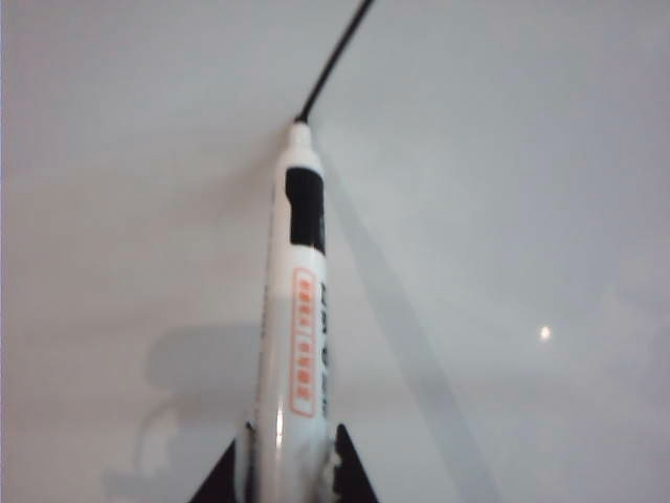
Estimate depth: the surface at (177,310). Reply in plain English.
0.204 metres from the camera.

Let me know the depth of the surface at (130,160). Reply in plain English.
Around 0.188 metres.

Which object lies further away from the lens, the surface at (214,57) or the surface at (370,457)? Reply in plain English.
I'd go with the surface at (370,457).

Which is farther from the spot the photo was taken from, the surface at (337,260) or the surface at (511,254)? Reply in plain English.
That would be the surface at (337,260).

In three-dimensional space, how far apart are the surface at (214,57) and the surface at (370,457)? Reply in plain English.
About 0.161 metres, straight-line.

